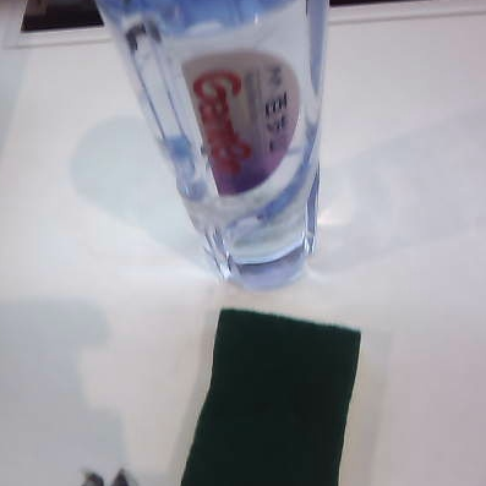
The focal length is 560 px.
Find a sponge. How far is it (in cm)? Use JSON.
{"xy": [273, 425], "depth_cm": 26.0}
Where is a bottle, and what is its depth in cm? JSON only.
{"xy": [235, 131], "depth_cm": 16.2}
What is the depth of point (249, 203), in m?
0.21
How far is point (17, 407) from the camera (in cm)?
31.9
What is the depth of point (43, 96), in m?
0.40
